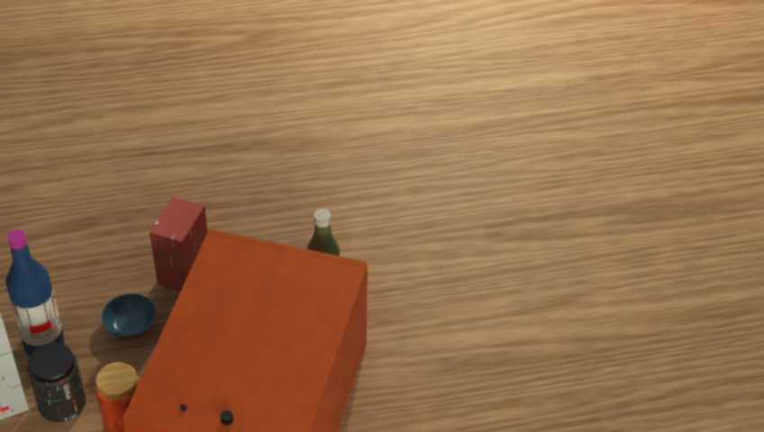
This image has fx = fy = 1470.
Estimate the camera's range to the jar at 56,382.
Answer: About 2.52 m.
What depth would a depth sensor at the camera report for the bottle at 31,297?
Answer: It's about 2.57 m away.
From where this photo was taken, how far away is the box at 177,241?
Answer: Estimated at 2.69 m.
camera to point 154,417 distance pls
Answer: That's 2.34 m.
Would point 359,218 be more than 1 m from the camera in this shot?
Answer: yes
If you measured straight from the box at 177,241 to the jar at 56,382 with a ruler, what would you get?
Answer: Somewhere around 0.35 m.
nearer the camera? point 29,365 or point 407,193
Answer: Point 29,365, by the look of it.
